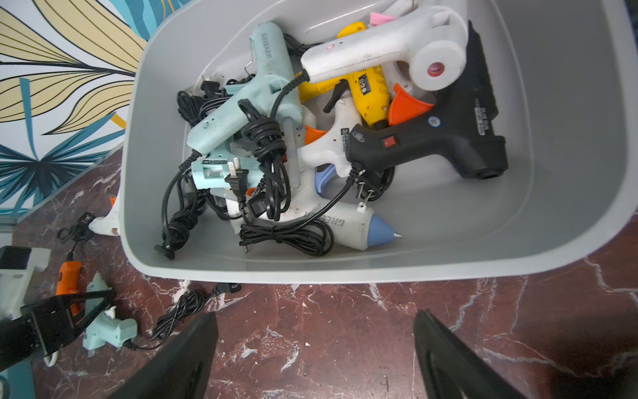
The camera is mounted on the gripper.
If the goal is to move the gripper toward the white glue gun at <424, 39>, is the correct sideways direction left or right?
right
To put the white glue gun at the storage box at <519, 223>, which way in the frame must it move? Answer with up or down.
down
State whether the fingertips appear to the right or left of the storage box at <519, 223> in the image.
left
